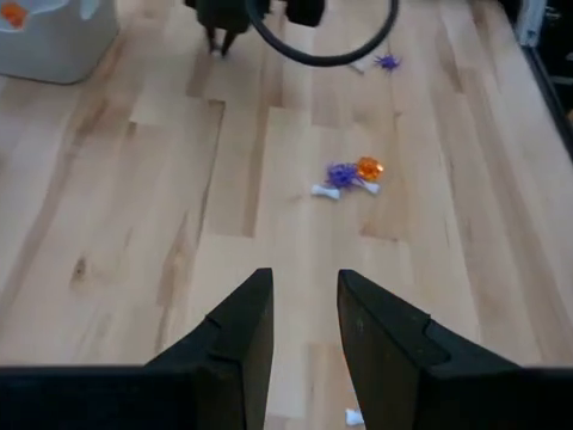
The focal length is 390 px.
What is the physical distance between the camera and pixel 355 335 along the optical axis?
90mm

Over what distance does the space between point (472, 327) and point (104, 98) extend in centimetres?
38.7

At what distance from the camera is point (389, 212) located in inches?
13.58

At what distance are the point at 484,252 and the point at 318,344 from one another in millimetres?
169

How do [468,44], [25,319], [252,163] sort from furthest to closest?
[468,44] > [252,163] > [25,319]

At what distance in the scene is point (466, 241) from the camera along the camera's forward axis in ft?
1.111

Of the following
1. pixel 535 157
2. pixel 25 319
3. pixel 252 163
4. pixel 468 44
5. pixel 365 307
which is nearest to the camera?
pixel 365 307

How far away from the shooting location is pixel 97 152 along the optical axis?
0.340m

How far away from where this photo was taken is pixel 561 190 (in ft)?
1.263

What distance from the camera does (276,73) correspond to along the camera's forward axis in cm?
42.6

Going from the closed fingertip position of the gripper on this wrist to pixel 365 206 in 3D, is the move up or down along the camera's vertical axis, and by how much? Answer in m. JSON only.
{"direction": "up", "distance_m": 0.028}

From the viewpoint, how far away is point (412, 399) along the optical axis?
64 millimetres

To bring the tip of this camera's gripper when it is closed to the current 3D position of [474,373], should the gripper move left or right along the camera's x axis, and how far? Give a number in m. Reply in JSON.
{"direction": "right", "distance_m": 0.019}

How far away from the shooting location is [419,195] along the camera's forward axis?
1.179ft

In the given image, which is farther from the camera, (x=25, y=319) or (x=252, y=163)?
(x=252, y=163)

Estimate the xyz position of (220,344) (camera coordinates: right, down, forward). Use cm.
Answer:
(-1.1, 2.2, 6.4)

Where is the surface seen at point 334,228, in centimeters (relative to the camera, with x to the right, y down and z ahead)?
(4.0, 1.2, 32.9)

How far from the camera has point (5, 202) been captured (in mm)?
302

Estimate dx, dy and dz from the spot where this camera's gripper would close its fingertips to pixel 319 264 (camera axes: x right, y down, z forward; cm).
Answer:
(2.0, 1.9, 19.9)

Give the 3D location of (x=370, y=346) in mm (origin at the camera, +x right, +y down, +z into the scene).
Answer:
(17, 27, 80)

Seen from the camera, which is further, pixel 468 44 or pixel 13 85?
pixel 468 44

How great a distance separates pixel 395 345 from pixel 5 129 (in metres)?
0.400

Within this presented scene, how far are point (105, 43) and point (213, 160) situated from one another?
0.642 feet

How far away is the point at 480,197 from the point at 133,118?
1.107ft

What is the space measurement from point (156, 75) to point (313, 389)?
33.8 centimetres

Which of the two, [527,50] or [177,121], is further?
[527,50]

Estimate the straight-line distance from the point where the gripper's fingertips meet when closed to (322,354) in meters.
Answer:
0.181
